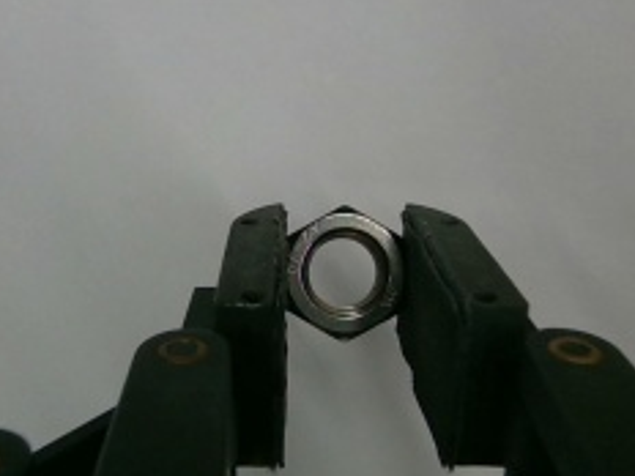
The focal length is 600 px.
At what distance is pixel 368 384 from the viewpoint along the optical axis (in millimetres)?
135

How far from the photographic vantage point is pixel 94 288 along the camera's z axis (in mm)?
135

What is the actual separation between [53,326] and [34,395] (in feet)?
0.051

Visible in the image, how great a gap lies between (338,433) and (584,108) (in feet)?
0.316

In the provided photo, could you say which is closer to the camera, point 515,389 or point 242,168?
point 515,389

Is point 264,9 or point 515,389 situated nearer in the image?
point 515,389

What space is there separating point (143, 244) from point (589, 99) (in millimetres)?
112

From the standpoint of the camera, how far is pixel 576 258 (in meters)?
0.140

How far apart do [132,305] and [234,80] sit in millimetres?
58

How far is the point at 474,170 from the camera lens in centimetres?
14.2

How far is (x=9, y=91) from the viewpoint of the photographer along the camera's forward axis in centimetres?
14.0

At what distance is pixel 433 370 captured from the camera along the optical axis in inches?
3.32

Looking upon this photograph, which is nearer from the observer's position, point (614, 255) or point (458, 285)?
point (458, 285)

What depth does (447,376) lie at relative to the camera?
0.260ft

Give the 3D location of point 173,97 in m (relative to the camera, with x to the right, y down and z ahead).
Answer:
(-0.035, -0.034, 0.141)

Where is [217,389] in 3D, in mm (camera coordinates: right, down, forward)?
(-11, 16, 63)

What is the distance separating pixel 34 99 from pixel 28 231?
0.105 feet

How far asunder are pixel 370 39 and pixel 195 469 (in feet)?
0.385

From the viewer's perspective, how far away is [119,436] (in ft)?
0.183

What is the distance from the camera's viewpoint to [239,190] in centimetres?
13.9

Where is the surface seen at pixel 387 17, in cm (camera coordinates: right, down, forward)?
(1.7, -5.4, 14.5)
